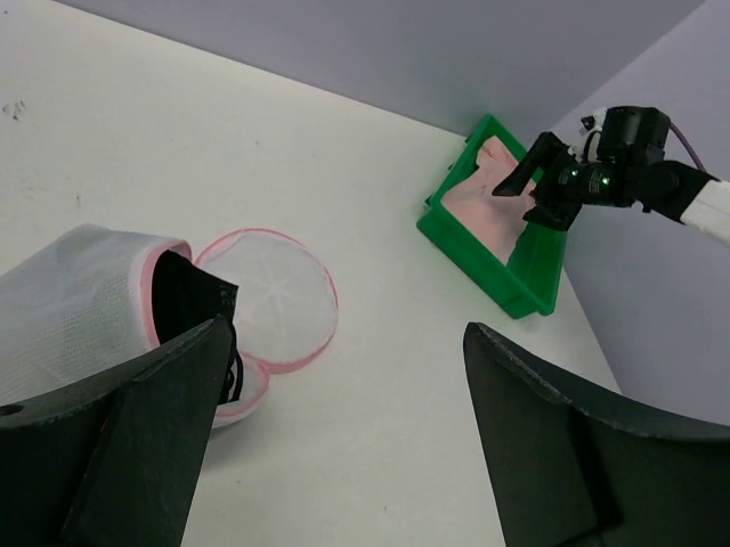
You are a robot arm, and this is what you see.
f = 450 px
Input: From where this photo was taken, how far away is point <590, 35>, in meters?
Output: 0.735 m.
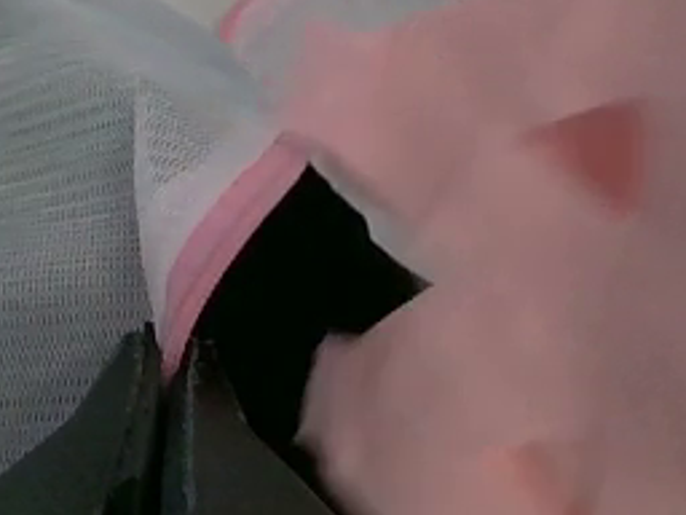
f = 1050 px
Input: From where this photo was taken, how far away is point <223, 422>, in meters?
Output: 0.108 m.
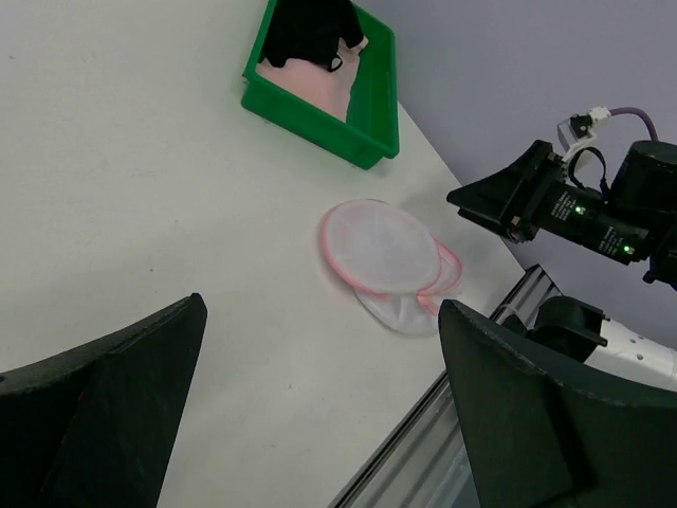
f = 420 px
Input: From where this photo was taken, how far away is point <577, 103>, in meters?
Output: 0.675 m.
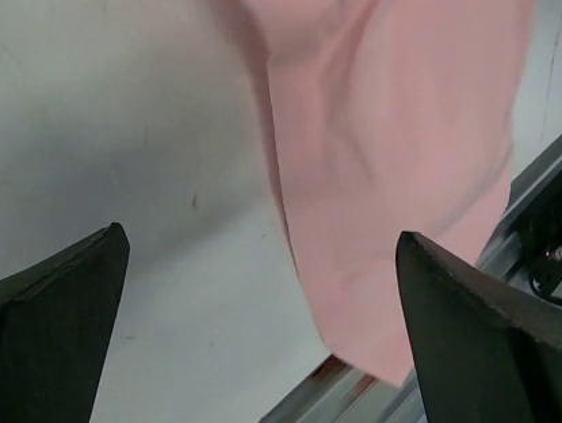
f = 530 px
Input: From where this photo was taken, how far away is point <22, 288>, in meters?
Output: 0.099 m.
